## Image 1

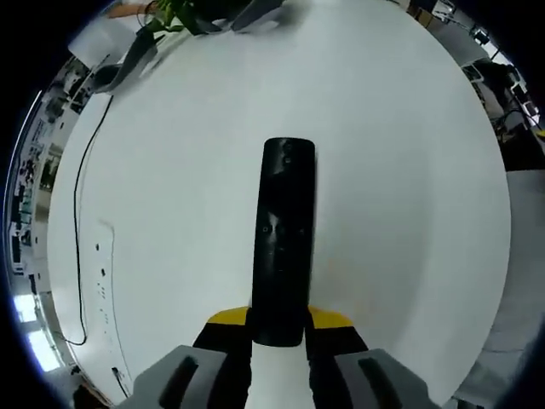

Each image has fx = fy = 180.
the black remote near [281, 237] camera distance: 4 inches
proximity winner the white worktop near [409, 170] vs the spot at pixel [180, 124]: the white worktop near [409, 170]
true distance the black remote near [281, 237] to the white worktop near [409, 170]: 5 inches
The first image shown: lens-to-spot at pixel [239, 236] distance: 5 inches
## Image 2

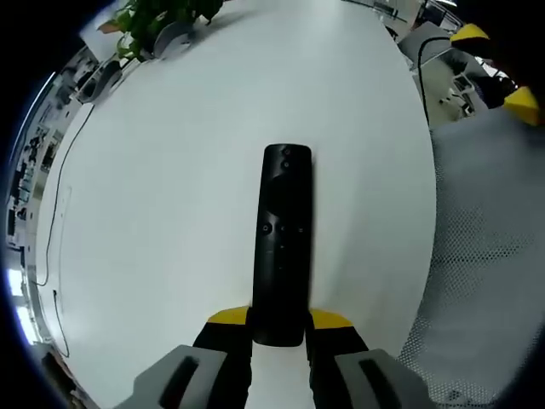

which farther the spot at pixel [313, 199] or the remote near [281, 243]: the spot at pixel [313, 199]
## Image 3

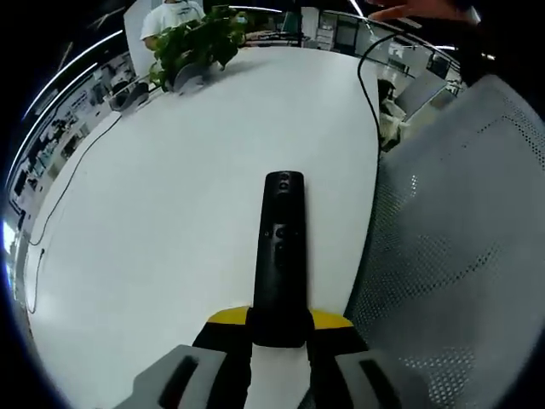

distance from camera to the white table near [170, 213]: 7 inches
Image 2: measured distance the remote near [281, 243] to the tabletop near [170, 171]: 5 inches
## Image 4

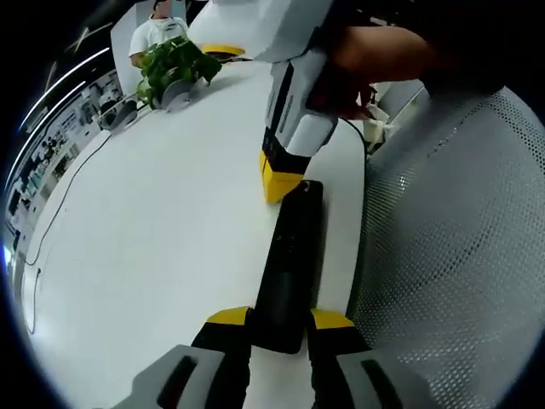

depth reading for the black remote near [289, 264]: 5 inches
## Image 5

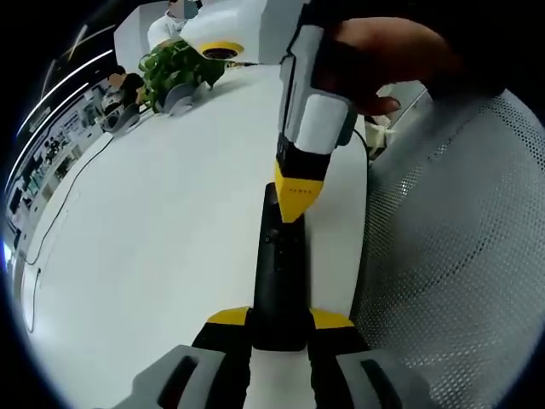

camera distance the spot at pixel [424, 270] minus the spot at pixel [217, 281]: -2 inches
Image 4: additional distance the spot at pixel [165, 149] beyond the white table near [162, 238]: 4 inches
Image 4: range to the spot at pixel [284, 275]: 5 inches
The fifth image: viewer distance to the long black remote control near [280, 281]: 5 inches
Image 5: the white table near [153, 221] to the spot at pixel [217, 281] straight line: 4 inches
